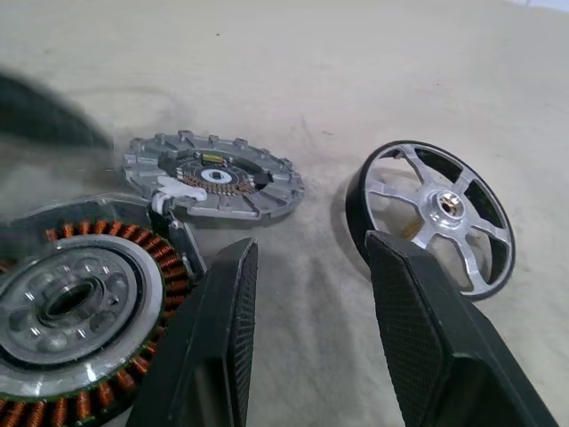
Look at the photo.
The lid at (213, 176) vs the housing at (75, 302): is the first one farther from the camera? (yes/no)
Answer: yes
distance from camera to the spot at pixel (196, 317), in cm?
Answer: 6.5
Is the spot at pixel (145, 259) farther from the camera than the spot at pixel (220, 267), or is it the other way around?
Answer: spot at pixel (145, 259)
